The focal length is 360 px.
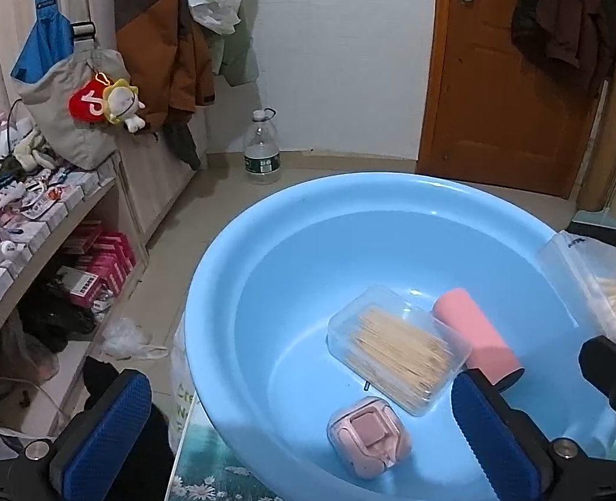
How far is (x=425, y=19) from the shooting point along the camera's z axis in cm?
117.6

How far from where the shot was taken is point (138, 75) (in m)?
0.765

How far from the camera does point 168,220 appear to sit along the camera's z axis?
1.358 meters

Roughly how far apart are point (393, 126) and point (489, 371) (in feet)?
4.798

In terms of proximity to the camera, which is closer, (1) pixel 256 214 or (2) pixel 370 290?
(1) pixel 256 214

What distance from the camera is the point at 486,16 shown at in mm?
1108

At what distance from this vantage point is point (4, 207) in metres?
0.622

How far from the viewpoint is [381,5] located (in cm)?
116.5

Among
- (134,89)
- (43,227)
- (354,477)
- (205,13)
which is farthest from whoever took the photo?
(205,13)

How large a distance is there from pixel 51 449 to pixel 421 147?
5.456ft

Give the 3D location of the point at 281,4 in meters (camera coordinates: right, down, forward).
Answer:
(-0.101, -0.987, 1.202)

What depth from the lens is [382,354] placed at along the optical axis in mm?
238

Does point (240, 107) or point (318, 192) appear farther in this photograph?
point (240, 107)

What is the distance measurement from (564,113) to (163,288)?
183.7cm

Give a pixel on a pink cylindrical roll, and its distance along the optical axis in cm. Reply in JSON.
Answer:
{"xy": [478, 333], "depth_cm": 23.4}

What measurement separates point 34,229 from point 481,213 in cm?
80.0

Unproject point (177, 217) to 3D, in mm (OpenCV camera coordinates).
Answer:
(-520, -134, 1374)

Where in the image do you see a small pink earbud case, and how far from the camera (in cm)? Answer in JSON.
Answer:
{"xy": [370, 436], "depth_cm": 18.0}

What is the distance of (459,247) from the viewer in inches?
10.71
